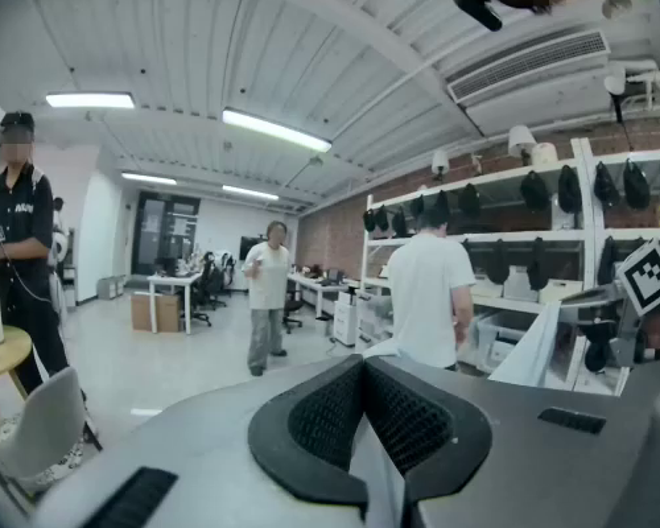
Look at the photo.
For point (197, 176) versus point (541, 218), closer to the camera is point (541, 218).
Relative to the camera, point (425, 174) sits at a depth of 2.23 m.
Out of point (491, 189) and point (408, 151), the one further from the camera is point (408, 151).
Checking point (280, 308) against point (386, 166), the farther from the camera turns out to be point (386, 166).
Measured point to point, point (280, 308) and point (491, 189) are 2.14 m apart.
